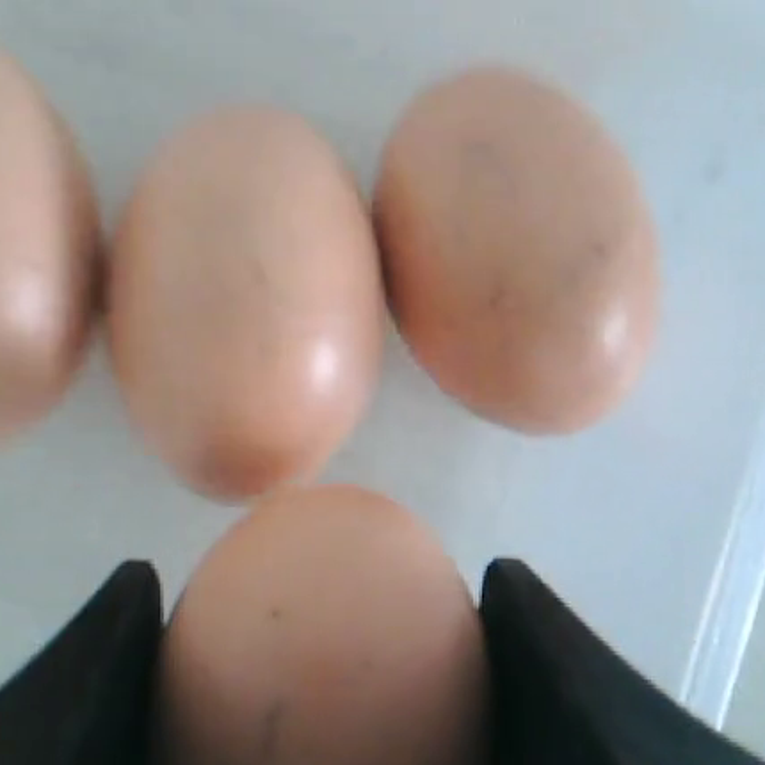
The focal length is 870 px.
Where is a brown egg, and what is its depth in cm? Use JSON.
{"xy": [322, 698], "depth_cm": 8.5}
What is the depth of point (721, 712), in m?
0.182
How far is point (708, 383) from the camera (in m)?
0.175
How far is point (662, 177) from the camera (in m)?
0.168
